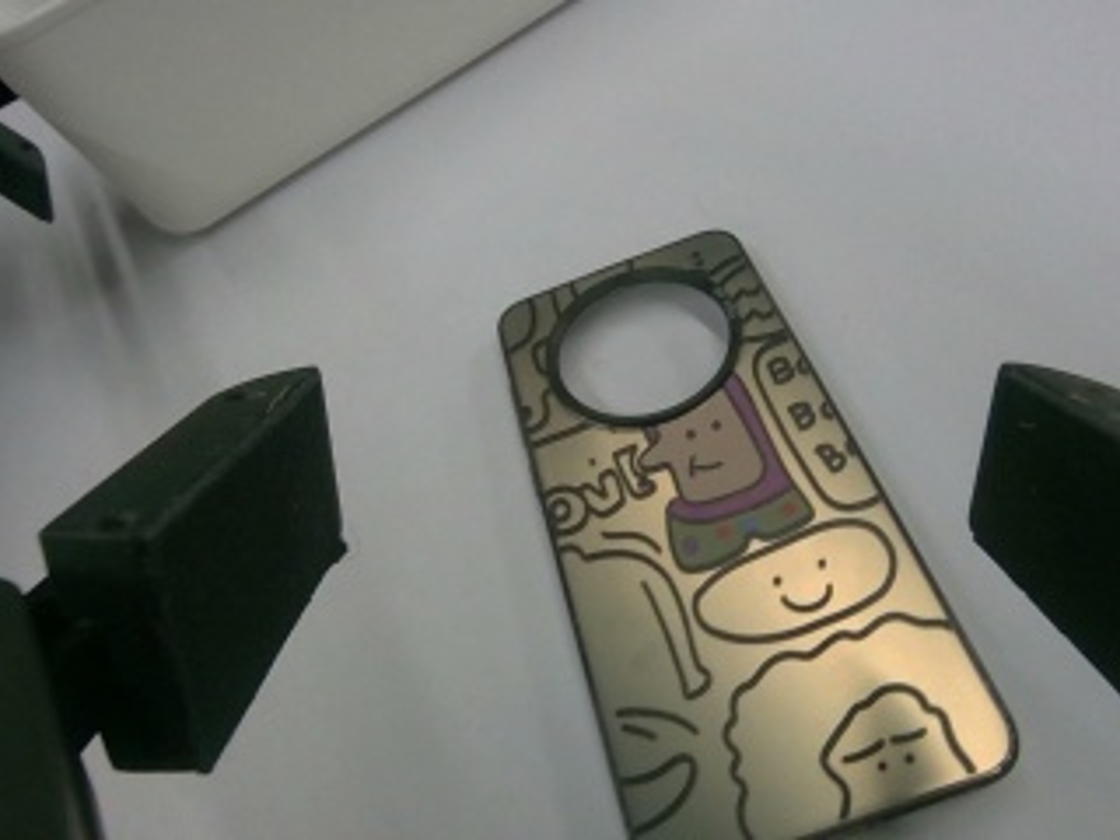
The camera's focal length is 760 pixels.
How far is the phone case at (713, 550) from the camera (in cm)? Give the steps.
Physical span: about 7.7 cm
Opposite edges: (569, 599), (885, 494)
Span in the image = sqrt((885 - 569)^2 + (599 - 494)^2) = 333 px
Distance from the camera = focal length * physical span / span in the image = 760 * 7.7 / 333 = 17.6 cm
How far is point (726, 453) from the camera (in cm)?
19.0
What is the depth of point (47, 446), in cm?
27.1
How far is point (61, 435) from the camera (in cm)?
27.2
